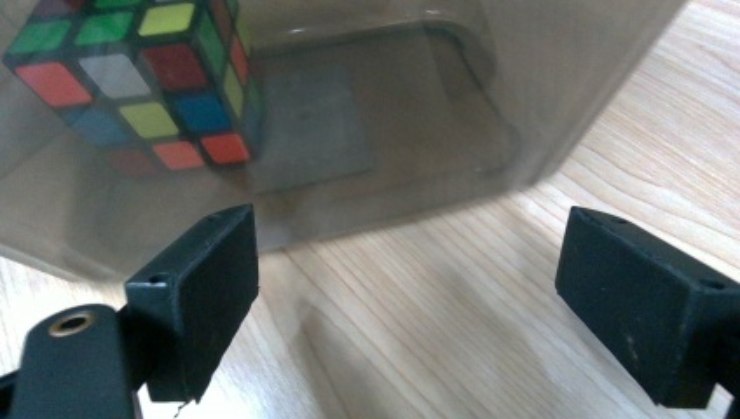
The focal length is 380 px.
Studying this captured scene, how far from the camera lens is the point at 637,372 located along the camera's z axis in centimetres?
7.1

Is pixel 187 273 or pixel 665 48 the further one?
pixel 665 48

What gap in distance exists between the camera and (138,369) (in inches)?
2.42

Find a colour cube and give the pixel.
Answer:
(145, 79)

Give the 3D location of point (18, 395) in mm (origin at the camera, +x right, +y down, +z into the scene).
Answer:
(-43, 23, 46)

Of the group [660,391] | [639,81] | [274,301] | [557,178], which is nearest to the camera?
[660,391]

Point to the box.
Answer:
(489, 105)

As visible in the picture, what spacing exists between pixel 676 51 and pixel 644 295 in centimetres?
18.0

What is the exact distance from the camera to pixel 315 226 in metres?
0.131

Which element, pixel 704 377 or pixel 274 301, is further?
pixel 274 301

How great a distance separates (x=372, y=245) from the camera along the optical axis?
0.134 m

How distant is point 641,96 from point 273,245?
0.172m

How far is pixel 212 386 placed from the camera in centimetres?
11.1

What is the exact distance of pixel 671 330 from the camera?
2.51 inches

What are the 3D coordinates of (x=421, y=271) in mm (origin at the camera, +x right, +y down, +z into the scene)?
(18, 21, 128)

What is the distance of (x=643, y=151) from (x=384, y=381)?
136mm

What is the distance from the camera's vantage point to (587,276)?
0.084m

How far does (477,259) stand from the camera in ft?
0.425

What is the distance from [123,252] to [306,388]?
0.208 ft
